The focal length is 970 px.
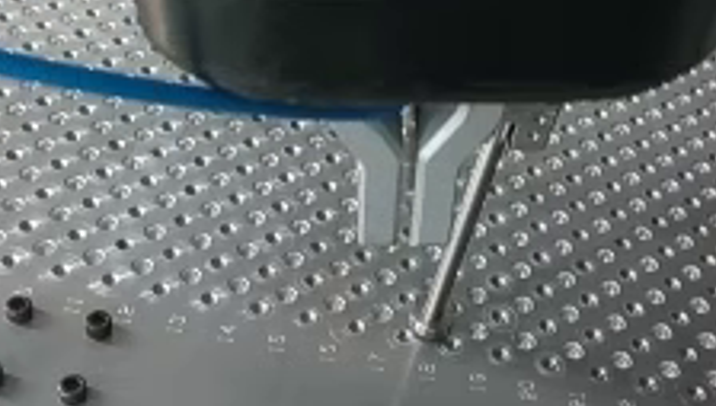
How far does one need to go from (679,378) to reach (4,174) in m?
0.298

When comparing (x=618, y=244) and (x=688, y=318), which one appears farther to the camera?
(x=618, y=244)

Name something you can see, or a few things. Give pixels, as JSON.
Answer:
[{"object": "post", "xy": [458, 247]}]

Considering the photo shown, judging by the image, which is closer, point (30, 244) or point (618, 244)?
point (30, 244)

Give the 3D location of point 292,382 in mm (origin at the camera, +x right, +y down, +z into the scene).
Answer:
(-25, 68, 370)

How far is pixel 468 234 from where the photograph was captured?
1.202 feet

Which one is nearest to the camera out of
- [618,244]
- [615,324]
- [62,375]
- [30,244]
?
[62,375]

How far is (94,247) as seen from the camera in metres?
0.399

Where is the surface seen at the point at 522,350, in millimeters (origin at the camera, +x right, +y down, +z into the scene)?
(67, 60, 404)

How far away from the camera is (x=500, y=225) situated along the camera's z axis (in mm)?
456

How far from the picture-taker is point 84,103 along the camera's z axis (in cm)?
46.3

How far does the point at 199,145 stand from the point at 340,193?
71 millimetres

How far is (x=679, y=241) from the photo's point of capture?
18.46 inches

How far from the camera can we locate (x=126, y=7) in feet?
1.728

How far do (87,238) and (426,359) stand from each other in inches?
5.84

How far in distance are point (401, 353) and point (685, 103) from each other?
261 millimetres

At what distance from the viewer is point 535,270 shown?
1.441ft

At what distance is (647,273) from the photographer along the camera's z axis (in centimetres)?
44.8
